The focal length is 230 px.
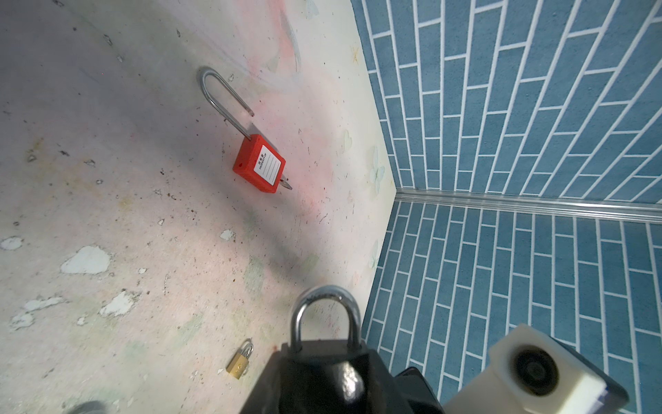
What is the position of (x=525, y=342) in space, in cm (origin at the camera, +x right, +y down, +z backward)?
(11.4, 6.0, -13.0)

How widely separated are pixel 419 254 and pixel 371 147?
376mm

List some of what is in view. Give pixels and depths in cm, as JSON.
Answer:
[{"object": "steel padlock", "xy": [324, 292], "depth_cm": 8.2}]

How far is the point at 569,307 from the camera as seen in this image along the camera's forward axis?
54.9cm

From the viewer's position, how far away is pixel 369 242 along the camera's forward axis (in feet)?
2.004

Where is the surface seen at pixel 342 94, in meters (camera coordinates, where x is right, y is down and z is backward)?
(0.034, -0.207, -0.391)

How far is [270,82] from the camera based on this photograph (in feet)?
0.835

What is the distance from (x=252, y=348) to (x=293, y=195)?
0.600 feet

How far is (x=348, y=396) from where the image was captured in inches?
3.14

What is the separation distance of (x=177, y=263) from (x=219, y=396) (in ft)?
0.503

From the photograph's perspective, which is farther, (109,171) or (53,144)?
(109,171)

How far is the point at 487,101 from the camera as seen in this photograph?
468mm

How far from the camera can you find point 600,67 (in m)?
0.366

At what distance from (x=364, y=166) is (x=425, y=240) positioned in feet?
1.230

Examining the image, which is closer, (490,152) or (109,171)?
(109,171)

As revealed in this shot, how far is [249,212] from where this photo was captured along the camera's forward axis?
253 millimetres

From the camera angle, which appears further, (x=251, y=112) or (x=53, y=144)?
(x=251, y=112)

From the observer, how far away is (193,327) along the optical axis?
215mm
